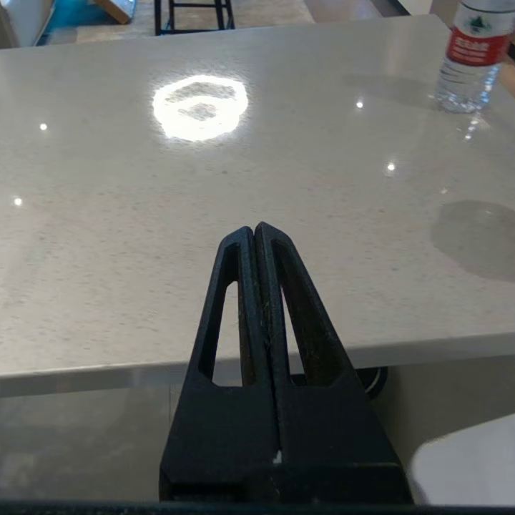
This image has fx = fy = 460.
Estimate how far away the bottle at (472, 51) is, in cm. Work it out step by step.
Physical span ≈ 6.2 cm
Edges: (448, 43), (502, 61)
Span in pixels = √((502 − 448)² + (61 − 43)²) = 57 px
Depth = focal length × physical span / span in pixels = 460 × 6.2 / 57 = 50.0 cm
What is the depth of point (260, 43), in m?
0.70
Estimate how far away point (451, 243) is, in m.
0.41
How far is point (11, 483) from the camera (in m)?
1.08
